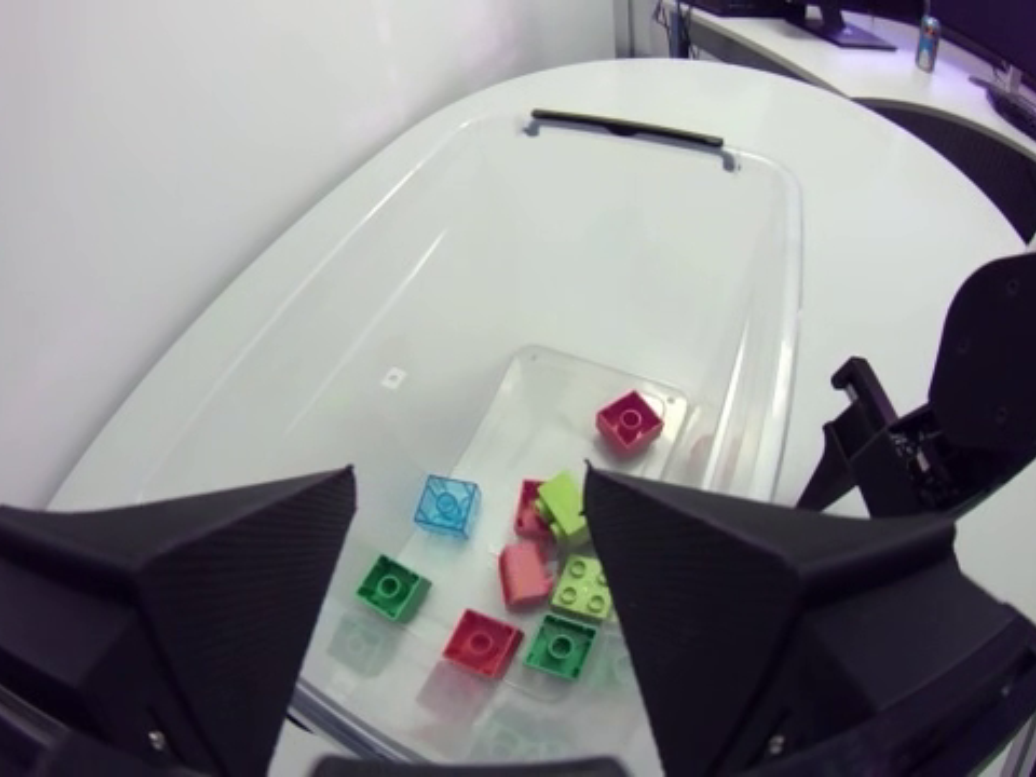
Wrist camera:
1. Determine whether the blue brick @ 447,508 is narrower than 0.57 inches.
No
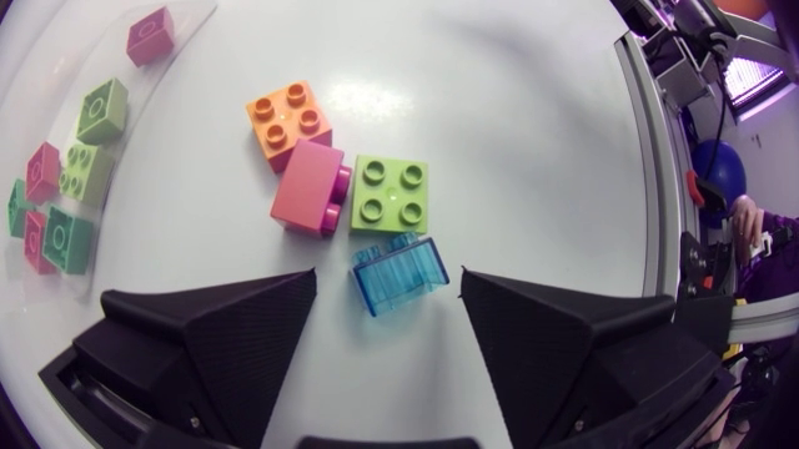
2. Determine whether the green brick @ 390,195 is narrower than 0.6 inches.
No
